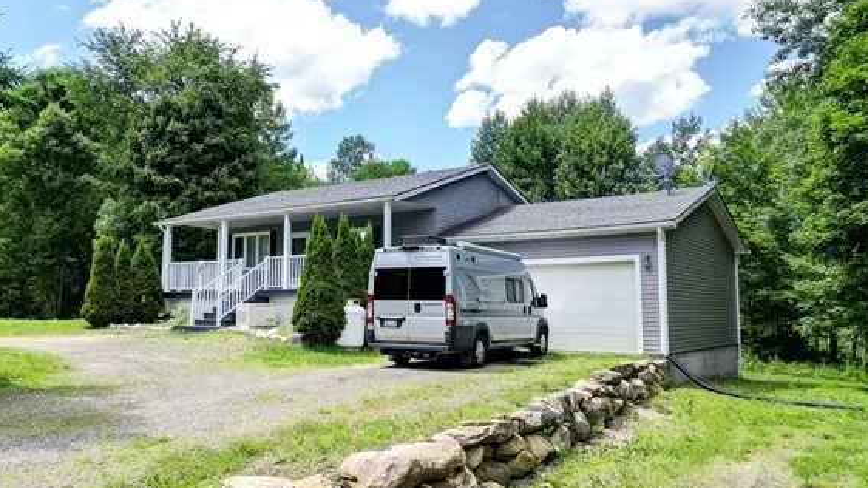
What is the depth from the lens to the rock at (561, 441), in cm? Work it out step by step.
Opposite edges: (557, 426), (566, 452)
Real size across the view ≈ 31.2 cm
Size in the image = √((566 - 557)² + (452 - 426)²) = 28 px
Focal length ≈ 610 px
Depth = focal length × real size / size in the image = 610 × 31.2 / 28 = 679.7 cm
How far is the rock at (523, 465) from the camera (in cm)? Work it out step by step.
Opposite edges: (511, 475), (536, 455)
Real size across the view ≈ 31.5 cm
Size in the image = √((536 - 511)² + (475 - 455)²) = 32 px
Depth = focal length × real size / size in the image = 610 × 31.5 / 32 = 600.5 cm
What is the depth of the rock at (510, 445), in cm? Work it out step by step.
Opposite edges: (495, 457), (525, 440)
Real size across the view ≈ 34.4 cm
Size in the image = √((525 - 495)² + (457 - 440)²) = 34 px
Depth = focal length × real size / size in the image = 610 × 34.4 / 34 = 617.2 cm
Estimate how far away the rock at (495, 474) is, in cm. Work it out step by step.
Opposite edges: (476, 470), (511, 475)
Real size across the view ≈ 33.9 cm
Size in the image = √((511 - 476)² + (475 - 470)²) = 35 px
Depth = focal length × real size / size in the image = 610 × 33.9 / 35 = 590.8 cm
